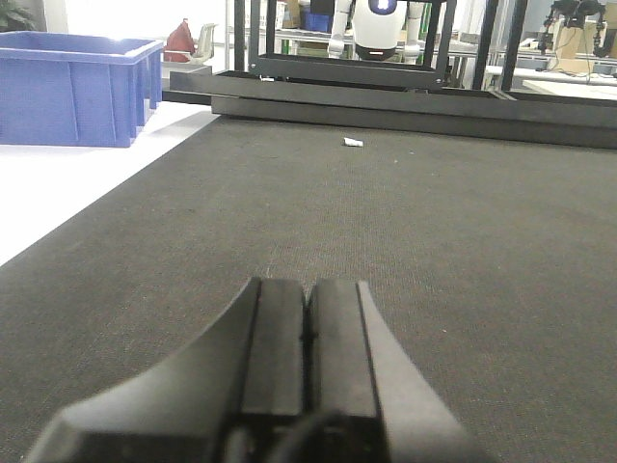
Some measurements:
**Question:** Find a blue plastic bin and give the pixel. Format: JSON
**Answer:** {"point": [72, 87]}

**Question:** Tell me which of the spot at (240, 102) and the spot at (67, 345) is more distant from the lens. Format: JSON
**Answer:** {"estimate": "spot at (240, 102)"}

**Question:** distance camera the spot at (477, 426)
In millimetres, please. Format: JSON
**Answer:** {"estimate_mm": 275}

